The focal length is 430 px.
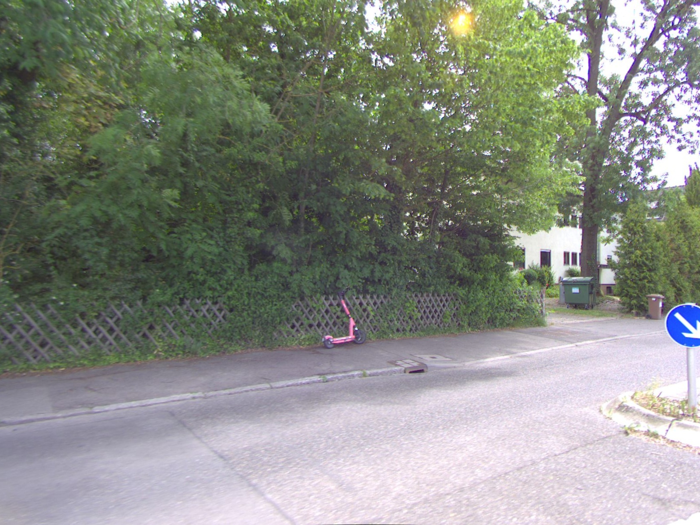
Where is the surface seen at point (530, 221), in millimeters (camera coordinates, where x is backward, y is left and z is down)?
(-10334, -4403, -961)

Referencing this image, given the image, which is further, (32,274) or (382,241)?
(382,241)

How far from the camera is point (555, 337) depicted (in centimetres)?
1076

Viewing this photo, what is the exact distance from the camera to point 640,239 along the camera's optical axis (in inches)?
684

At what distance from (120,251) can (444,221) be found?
9.04 metres

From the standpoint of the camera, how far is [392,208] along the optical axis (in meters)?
10.8

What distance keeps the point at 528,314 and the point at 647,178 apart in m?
12.8

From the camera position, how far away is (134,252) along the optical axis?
310 inches

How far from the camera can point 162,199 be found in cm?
753

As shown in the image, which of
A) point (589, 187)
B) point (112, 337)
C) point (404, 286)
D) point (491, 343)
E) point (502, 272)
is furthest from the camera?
point (589, 187)

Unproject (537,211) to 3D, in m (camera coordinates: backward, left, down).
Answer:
(-10.56, -4.68, -1.23)

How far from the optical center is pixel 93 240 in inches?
291

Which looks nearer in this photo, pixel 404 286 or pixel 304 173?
pixel 304 173

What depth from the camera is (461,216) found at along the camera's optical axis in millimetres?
12552

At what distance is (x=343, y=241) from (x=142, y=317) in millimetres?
4499

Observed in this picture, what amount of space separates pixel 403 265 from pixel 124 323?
7750mm

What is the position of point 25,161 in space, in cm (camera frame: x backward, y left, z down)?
(-723, 523, -157)

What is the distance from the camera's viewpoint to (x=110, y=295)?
748cm

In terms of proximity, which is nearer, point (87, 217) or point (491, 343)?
point (87, 217)

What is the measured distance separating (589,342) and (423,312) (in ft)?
13.4

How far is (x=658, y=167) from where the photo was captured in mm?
21468

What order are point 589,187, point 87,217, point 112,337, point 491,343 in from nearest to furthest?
point 87,217 → point 112,337 → point 491,343 → point 589,187

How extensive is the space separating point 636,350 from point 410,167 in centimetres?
632
